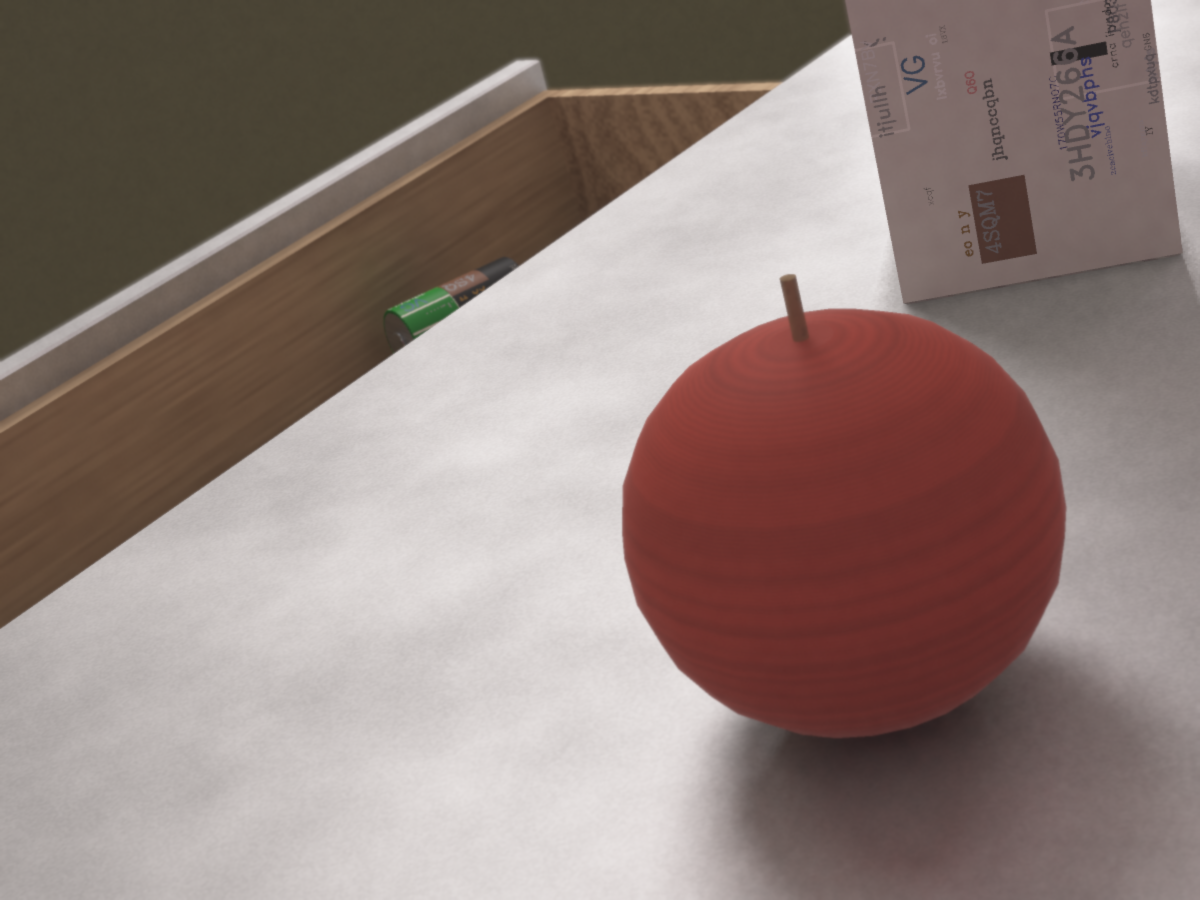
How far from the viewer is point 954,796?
0.300m

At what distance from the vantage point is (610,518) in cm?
40.7

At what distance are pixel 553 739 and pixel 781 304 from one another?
0.575ft

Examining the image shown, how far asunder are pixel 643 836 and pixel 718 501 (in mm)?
57

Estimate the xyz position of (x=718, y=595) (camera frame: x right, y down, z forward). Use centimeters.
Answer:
(1.7, 2.1, 29.1)

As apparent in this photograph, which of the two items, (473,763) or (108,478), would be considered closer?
(473,763)

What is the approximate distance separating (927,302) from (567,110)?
1.169 ft

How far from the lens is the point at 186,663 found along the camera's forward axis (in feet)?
1.298

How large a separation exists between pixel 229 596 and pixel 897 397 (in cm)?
18.0

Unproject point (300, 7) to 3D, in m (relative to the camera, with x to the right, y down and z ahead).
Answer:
(-0.508, -0.750, 3.390)

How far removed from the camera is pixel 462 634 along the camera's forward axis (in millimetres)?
379

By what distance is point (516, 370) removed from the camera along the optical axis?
488 mm

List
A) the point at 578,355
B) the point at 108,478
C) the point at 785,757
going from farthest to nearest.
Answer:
the point at 108,478, the point at 578,355, the point at 785,757

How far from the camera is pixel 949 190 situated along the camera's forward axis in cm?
45.2

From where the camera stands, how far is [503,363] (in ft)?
1.621

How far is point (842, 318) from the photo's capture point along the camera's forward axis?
30.8 cm

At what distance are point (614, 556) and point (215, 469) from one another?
1.034 ft

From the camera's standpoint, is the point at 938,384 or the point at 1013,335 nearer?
the point at 938,384

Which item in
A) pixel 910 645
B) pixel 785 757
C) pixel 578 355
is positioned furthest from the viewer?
pixel 578 355

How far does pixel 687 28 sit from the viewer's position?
3.540 metres

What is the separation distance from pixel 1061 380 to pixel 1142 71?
0.075 metres

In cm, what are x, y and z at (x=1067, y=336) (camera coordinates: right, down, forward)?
(10.1, -2.4, 43.0)

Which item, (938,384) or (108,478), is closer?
(938,384)
